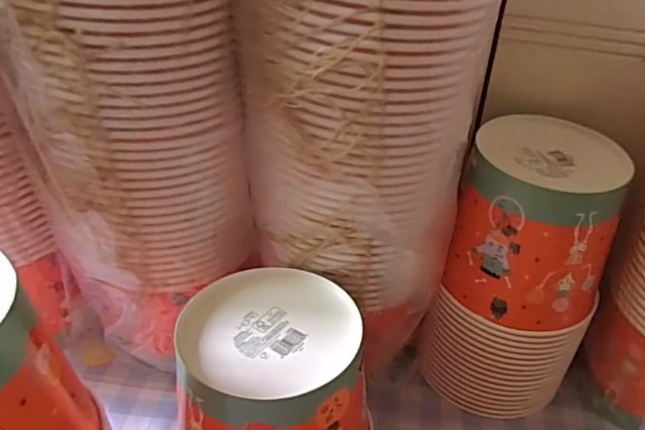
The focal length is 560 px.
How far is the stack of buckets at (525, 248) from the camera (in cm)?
53.7
